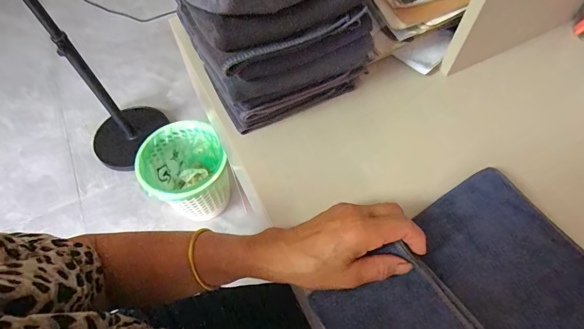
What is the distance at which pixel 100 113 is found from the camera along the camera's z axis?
138.0cm

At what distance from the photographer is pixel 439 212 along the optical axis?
334mm

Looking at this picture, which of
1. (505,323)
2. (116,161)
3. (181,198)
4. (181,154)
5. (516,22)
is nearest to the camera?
(505,323)

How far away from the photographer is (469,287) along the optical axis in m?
0.300

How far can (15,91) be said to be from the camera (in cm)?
153.1

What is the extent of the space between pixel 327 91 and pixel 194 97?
3.773 feet

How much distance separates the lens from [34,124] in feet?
4.681

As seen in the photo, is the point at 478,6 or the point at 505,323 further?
the point at 478,6

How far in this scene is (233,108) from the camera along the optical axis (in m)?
0.366

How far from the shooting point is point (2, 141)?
4.610 feet

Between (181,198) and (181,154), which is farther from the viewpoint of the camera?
(181,154)

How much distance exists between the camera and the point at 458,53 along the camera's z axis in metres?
0.411

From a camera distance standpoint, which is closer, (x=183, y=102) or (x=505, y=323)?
(x=505, y=323)

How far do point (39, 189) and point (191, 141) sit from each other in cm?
75.2

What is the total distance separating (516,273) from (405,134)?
2.692 ft

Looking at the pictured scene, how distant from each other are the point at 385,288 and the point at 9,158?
5.559 feet

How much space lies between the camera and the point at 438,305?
28.3cm

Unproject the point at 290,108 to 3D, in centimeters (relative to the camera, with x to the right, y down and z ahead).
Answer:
(-0.2, -6.9, 40.2)

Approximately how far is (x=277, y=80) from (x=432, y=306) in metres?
0.261

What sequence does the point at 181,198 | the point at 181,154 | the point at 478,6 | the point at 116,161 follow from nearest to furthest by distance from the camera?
the point at 478,6 < the point at 181,198 < the point at 181,154 < the point at 116,161

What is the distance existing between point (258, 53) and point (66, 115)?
1.486 m

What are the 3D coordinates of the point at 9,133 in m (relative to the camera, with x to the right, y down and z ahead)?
(-1.236, -0.136, 1.425)

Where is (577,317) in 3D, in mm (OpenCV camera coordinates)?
(244, 131, 278)
